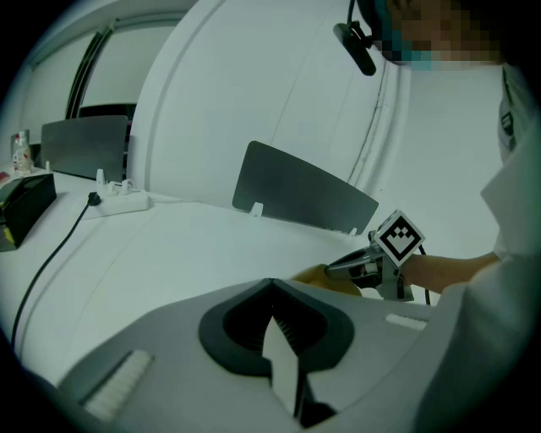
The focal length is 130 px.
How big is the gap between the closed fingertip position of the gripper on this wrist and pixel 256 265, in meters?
0.171

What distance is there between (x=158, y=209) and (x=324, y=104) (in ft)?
2.525

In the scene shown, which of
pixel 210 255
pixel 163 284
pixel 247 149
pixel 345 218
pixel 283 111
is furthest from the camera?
pixel 345 218

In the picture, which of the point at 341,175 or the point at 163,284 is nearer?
the point at 163,284

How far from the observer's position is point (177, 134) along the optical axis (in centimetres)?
36.8

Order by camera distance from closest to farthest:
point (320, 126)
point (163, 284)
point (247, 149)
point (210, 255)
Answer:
point (163, 284), point (210, 255), point (247, 149), point (320, 126)

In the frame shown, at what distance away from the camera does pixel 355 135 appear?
55.8 centimetres

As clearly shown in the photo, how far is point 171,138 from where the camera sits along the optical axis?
36.6cm

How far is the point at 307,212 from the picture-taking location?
543 millimetres

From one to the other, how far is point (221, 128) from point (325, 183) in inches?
18.06

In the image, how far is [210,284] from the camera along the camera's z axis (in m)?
0.188

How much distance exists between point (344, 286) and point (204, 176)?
0.577 m

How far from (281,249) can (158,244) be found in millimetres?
300

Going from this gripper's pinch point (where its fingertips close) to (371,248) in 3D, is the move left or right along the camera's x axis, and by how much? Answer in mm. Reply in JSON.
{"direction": "right", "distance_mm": 190}

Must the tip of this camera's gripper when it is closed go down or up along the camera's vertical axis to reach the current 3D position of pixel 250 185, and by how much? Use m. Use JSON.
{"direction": "up", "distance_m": 0.158}

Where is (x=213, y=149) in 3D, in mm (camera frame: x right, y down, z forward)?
(-220, -257, 433)

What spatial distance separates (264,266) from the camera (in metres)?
0.272

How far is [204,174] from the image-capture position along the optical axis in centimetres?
46.6

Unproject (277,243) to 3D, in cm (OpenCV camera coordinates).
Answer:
(2.0, 8.1, 37.8)

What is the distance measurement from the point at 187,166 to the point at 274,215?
40.0 cm

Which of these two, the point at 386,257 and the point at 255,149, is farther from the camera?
the point at 255,149

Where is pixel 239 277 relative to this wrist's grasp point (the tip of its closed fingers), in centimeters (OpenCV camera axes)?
(-6.7, 6.3, 11.3)

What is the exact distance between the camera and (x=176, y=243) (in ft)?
0.766

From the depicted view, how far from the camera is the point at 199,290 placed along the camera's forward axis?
170 millimetres

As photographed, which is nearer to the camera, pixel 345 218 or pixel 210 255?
pixel 210 255

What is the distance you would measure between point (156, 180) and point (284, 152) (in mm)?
518

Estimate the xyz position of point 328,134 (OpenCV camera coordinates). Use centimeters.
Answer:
(27.6, -39.6, 52.3)
